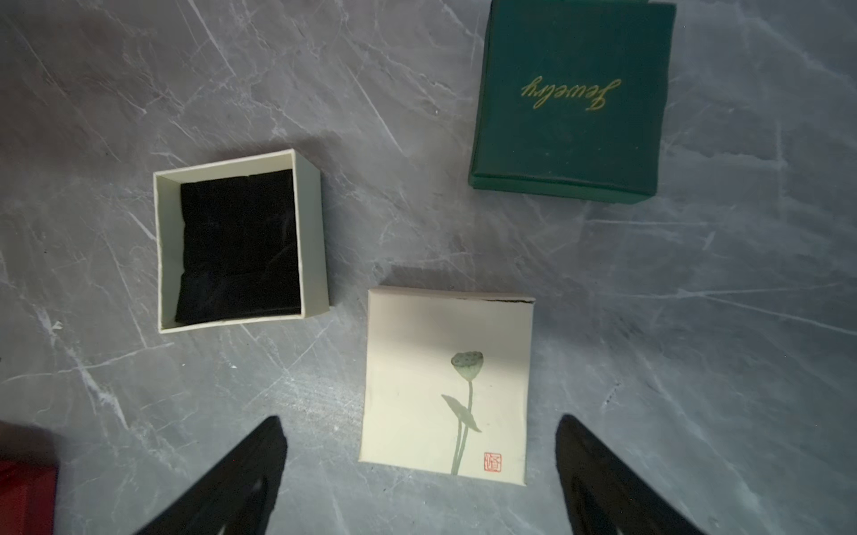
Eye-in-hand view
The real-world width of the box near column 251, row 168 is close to 9.0 cm.
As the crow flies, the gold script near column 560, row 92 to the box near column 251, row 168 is 16.8 cm.
